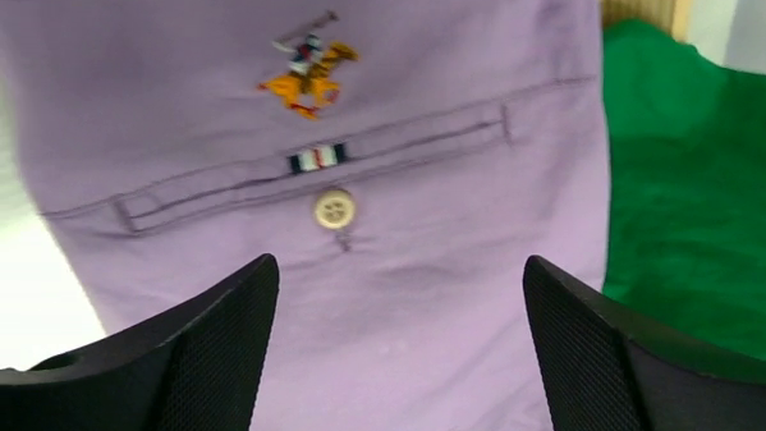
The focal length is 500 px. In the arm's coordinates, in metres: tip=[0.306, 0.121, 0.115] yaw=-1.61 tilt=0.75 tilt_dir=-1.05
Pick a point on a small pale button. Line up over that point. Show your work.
Small pale button: at (336, 203)
Going straight down, the gripper lands at: (321, 207)
Gap right in the image ≈ 0.005 m
Gap up in the image ≈ 0.000 m
Image right, in the arm's axes = (cos(yaw), sin(yaw)) = (cos(-1.61), sin(-1.61)) = (-0.039, -0.999)
Image up, in the arm's axes = (-sin(yaw), cos(yaw)) = (0.999, -0.039)
Move = gap right * image right + gap up * image up = 0.005 * (-0.039, -0.999) + 0.000 * (0.999, -0.039) = (0.000, -0.005) m
New position = tip + move = (0.306, 0.121) + (0.000, -0.005) = (0.306, 0.116) m
Length of the move = sqrt(0.000^2 + (-0.005)^2) = 0.005 m
Lined up before moving (within 0.02 m)? 0.005 < 0.02, so yes
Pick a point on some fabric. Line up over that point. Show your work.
Fabric: at (166, 101)
Going straight down, the gripper lands at: (321, 207)
Gap right in the image ≈ -0.041 m
Gap up in the image ≈ 0.043 m
Image right, in the arm's axes = (cos(yaw), sin(yaw)) = (cos(-1.61), sin(-1.61)) = (-0.039, -0.999)
Image up, in the arm's axes = (-sin(yaw), cos(yaw)) = (0.999, -0.039)
Move = gap right * image right + gap up * image up = -0.041 * (-0.039, -0.999) + 0.043 * (0.999, -0.039) = (0.045, 0.039) m
New position = tip + move = (0.306, 0.121) + (0.045, 0.039) = (0.351, 0.160) m
Length of the move = sqrt(0.045^2 + 0.039^2) = 0.060 m
Lined up before moving (within 0.02 m)? 0.060 >= 0.02, so no
